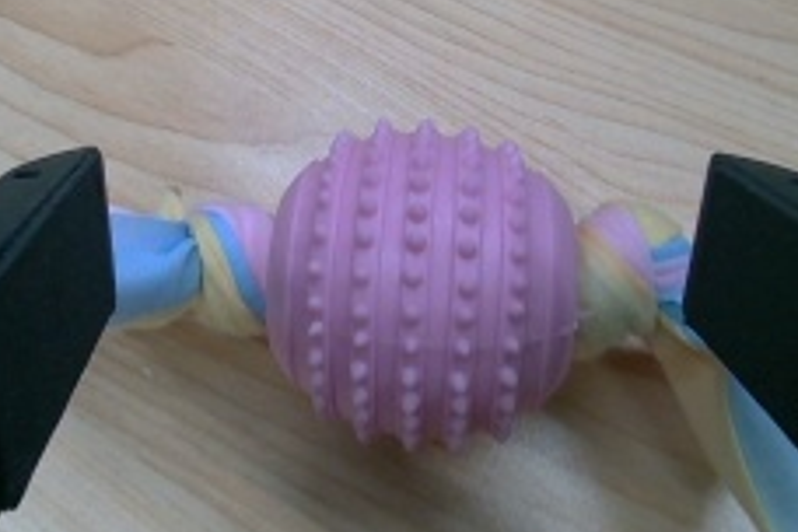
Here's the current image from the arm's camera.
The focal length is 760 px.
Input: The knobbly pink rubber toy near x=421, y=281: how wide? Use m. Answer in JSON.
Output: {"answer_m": 0.048}
